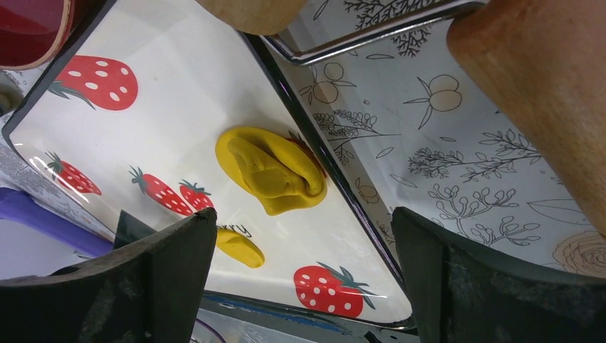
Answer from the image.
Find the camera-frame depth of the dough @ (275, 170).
~15.2 centimetres.

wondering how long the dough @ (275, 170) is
~5.9 centimetres.

